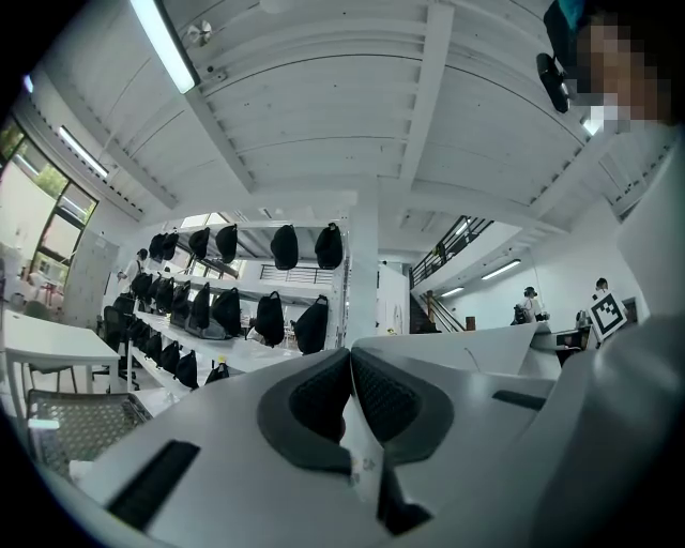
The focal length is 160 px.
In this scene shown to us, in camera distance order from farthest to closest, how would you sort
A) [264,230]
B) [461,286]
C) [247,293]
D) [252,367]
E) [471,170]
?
1. [461,286]
2. [471,170]
3. [264,230]
4. [247,293]
5. [252,367]

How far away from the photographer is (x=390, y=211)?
605.9 centimetres

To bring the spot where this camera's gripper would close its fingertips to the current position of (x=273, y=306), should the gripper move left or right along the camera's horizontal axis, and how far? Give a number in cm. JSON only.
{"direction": "left", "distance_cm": 34.6}

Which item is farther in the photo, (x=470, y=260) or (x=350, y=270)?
(x=470, y=260)

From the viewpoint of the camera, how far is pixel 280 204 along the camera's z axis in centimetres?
181.7

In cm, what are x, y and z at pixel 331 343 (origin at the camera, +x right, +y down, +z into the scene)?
(-6.3, 32.7, 70.7)

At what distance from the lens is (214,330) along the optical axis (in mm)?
973

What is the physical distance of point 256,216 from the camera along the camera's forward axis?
523.0cm

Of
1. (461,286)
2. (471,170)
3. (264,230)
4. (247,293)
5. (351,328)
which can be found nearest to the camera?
(247,293)

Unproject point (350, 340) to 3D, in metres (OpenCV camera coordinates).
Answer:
(0.040, 0.506, 1.130)

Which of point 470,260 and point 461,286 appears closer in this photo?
point 470,260

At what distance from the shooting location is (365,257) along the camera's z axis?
1.359 meters

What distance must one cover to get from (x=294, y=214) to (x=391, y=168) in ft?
14.036

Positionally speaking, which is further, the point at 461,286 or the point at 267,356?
the point at 461,286

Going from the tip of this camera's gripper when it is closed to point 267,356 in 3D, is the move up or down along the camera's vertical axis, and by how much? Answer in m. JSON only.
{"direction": "down", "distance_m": 0.476}

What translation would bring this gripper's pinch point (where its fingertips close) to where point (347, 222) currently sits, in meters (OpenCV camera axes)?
(0.005, -0.344, 0.803)

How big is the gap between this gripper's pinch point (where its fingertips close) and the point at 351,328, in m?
1.116

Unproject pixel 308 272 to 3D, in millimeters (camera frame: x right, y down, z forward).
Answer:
(-1395, 14, 6124)

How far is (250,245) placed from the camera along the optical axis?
1.286 metres

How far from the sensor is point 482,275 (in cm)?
368.7

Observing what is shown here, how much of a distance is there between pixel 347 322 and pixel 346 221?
728 millimetres

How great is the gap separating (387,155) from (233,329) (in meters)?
1.899

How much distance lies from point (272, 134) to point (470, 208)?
2234mm

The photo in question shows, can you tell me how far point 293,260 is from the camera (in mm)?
858

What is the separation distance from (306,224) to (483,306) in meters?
5.053

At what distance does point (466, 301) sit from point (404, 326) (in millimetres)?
3102

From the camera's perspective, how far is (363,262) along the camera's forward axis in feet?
4.404
